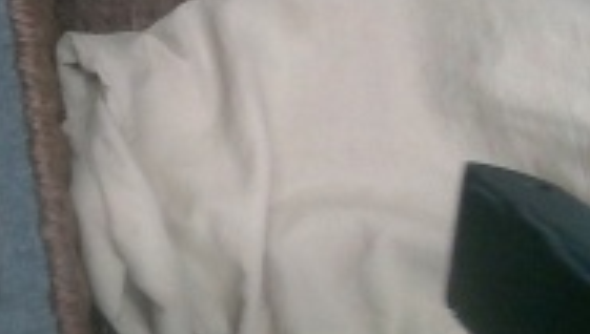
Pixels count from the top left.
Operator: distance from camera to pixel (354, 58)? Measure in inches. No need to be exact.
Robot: 12 inches
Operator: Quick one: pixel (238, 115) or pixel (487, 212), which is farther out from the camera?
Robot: pixel (238, 115)
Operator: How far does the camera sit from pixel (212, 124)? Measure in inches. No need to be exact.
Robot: 12 inches
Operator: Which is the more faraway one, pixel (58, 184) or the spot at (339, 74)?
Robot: the spot at (339, 74)
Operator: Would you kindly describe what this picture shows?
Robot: A blurry close-up shows a wrinkled, cream-coloured cloth with a brown edge and a blue-grey area on the left, and a dark, angular object at the lower right.
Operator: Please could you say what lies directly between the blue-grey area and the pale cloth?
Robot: A brown, rough-looking edge
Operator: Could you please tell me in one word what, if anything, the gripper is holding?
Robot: Nothing
